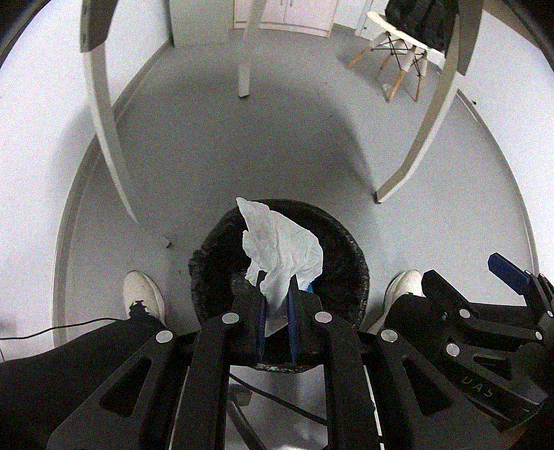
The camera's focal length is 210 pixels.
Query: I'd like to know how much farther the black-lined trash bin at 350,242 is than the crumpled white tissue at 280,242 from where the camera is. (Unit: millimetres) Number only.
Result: 200
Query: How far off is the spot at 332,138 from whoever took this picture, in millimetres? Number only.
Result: 730
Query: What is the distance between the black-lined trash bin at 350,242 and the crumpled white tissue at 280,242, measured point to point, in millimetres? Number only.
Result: 230
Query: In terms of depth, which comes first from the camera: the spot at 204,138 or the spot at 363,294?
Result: spot at 363,294
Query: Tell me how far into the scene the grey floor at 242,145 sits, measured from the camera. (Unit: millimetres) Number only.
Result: 670
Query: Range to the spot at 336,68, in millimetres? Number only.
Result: 977
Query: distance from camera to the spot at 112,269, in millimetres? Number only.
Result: 480
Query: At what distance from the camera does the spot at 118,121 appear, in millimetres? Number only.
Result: 679
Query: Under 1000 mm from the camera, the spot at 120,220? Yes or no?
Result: Yes
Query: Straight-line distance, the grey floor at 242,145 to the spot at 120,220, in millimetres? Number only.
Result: 469
